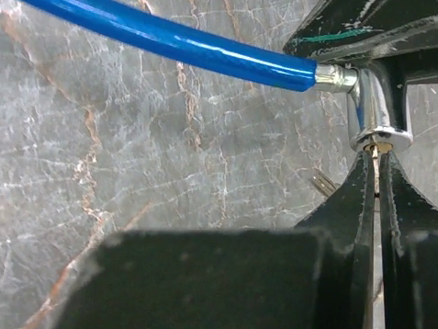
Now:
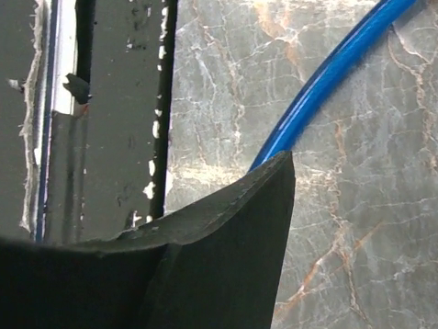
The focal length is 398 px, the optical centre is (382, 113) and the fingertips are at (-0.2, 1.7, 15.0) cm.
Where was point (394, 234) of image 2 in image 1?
[162, 214]
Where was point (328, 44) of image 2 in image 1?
[69, 22]
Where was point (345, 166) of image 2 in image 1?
[101, 154]
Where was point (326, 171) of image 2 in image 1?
[75, 162]
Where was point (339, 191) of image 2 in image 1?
[94, 182]
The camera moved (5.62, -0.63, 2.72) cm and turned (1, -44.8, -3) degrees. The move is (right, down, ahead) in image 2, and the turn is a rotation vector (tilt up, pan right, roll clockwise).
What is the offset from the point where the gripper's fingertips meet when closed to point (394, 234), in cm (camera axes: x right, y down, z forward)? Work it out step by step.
Match in image 1: (162, 214)
Lens distortion: small
Corrected for the turn = (162, 214) rotated by (-1, 44.8, 3) degrees = (490, 209)
Parallax in x = 490 - 394 = 96 px
Pixels from centre = 490 - 382 = 108 px
Depth = (focal length × move right - pixels from centre × move ahead) / parallax = (398 × 5.62 - 108 × 2.72) / 96 = (2236.76 - 293.76) / 96 = 1943 / 96 = 20.2 cm
Right of the camera = (x - centre x) × depth / focal length = (394 - 382) × 20.2 / 398 = 0.6 cm
Down from the camera = (y - centre y) × depth / focal length = (234 - 113) × 20.2 / 398 = 6.1 cm
Offset = (right, down, depth) - fingertips = (0.6, 6.1, 20.2) - (-0.2, 1.7, 15.0) = (0.8, 4.4, 5.2) cm
Between the fingers? no
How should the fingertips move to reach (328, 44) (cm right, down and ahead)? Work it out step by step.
Match in image 1: (69, 22)
Lens distortion: small
Corrected for the turn = (69, 22) rotated by (-1, 44.8, 3) degrees = (432, 42)
Parallax in x = 432 - 328 = 104 px
Pixels from centre = 432 - 382 = 50 px
Depth = (focal length × move right - pixels from centre × move ahead) / parallax = (398 × 5.62 - 50 × 2.72) / 104 = (2236.76 - 136) / 104 = 2100.76 / 104 = 20.2 cm
Right of the camera = (x - centre x) × depth / focal length = (328 - 382) × 20.2 / 398 = -2.7 cm
Down from the camera = (y - centre y) × depth / focal length = (44 - 113) × 20.2 / 398 = -3.5 cm
Offset = (right, down, depth) - fingertips = (-2.7, -3.5, 20.2) - (-0.2, 1.7, 15.0) = (-2.5, -5.2, 5.2) cm
Between the fingers? no
